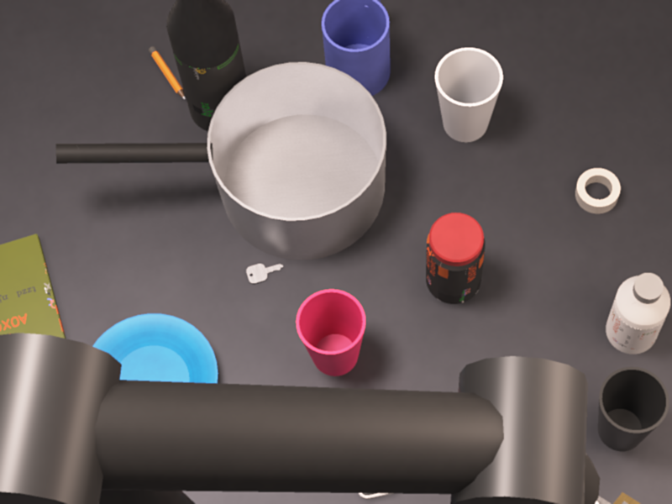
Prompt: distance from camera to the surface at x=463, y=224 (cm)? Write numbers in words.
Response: One hundred fifty-seven centimetres

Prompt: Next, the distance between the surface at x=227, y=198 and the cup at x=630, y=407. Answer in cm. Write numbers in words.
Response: Fifty centimetres

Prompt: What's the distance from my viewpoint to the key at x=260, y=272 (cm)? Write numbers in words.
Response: One hundred sixty-nine centimetres

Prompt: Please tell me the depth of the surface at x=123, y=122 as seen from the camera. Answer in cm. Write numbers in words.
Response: One hundred seventy-eight centimetres

